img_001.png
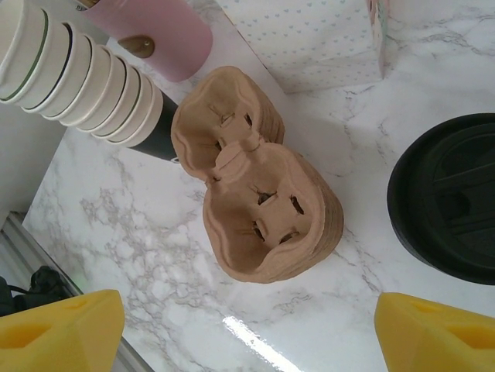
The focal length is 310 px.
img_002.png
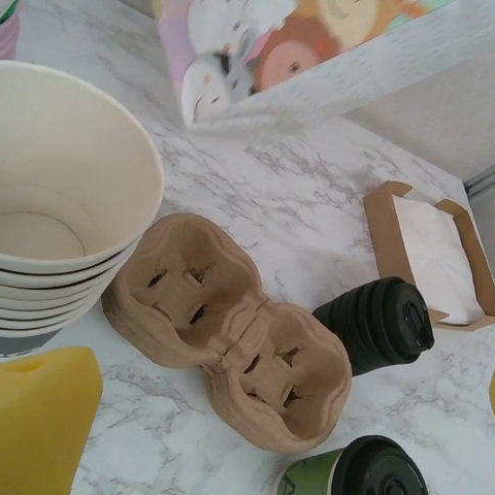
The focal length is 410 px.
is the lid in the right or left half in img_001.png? right
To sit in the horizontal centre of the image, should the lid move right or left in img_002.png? left
